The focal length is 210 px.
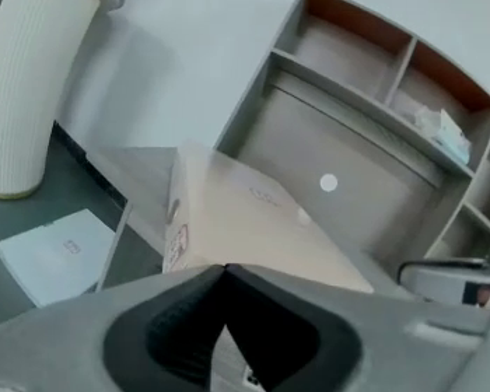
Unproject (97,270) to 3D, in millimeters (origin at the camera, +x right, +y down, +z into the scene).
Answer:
(-384, 213, 484)

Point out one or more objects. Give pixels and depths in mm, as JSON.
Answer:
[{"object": "white ribbed pedestal", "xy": [37, 76], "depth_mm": 391}]

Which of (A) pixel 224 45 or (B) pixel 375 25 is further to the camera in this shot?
(A) pixel 224 45

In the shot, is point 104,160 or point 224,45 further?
point 224,45

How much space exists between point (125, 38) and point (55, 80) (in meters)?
0.403

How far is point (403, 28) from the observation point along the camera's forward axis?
0.354m

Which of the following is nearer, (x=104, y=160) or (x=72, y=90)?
(x=104, y=160)

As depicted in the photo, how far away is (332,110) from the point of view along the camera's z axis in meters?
0.554

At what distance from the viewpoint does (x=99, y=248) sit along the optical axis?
1.811ft

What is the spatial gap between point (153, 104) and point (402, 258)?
0.975 metres

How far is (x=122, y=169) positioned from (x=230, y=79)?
508 millimetres

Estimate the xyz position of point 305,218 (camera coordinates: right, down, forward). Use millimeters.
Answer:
(101, 37, 352)

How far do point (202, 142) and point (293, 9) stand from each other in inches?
18.99

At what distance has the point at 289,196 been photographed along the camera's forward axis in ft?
1.367

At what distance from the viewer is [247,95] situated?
489 millimetres

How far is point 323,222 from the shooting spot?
637 millimetres

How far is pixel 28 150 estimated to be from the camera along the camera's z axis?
1.630 ft

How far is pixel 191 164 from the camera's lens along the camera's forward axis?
26.0 centimetres
